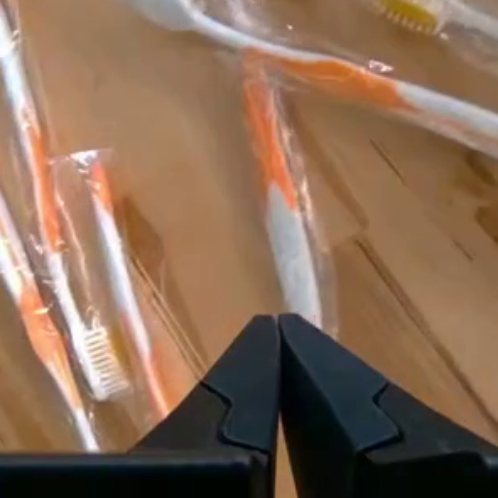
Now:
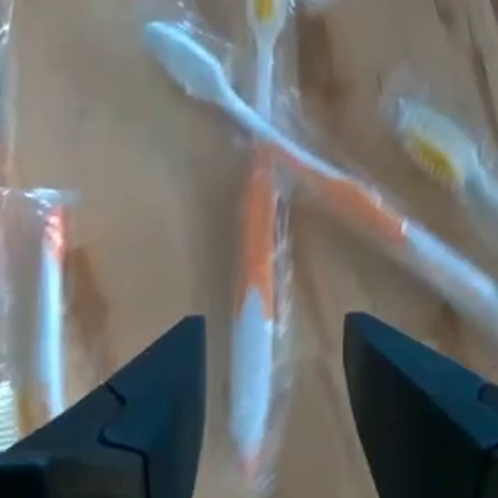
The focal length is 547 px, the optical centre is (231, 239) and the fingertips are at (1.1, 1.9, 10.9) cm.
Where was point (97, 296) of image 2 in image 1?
[150, 233]
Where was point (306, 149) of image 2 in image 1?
[282, 44]
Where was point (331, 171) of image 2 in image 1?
[309, 57]
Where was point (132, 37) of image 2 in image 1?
out of view
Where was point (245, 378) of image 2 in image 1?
[289, 267]
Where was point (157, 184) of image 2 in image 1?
[173, 119]
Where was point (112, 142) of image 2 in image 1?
[123, 95]
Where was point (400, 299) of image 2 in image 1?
[423, 160]
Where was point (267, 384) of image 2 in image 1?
[310, 266]
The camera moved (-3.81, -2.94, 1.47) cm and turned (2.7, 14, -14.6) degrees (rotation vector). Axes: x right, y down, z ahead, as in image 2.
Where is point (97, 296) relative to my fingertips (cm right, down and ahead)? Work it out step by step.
Same point in image 1: (150, 233)
Lens distortion: small
Without the rotation = (150, 233) rotated by (-2.7, -14, 14.6) degrees = (8, 220)
Parallax in x = 8 - 97 = -89 px
Pixels from centre = 8 - 231 = -223 px
Depth = (focal length * move right - pixels from centre * move ahead) / parallax = (547 * (-3.81) - (-223) * 1.47) / (-89) = (-2084.07 - (-327.81)) / (-89) = -1756.26 / (-89) = 19.7 cm
Right of the camera = (x - centre x) * depth / focal length = (97 - 231) * 19.7 / 547 = -4.8 cm
Down from the camera = (y - centre y) * depth / focal length = (296 - 239) * 19.7 / 547 = 2.1 cm
Offset = (right, down, depth) - fingertips = (-4.8, 2.1, 19.7) - (1.1, 1.9, 10.9) = (-5.9, 0.2, 8.8) cm
Is that point where the fingertips would close? no
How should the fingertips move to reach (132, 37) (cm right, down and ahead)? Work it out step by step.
Same point in image 1: out of view, so can't triangulate
Estimated depth ~ 19.0 cm
Right of the camera = (x - centre x) * depth / focal length = (132 - 231) * 19.0 / 547 = -3.4 cm
Down from the camera = (y - centre y) * depth / focal length = (37 - 239) * 19.0 / 547 = -7.0 cm
Offset = (right, down, depth) - fingertips = (-3.4, -7.0, 19.0) - (1.1, 1.9, 10.9) = (-4.5, -8.9, 8.1) cm
Is that point where the fingertips would close? no
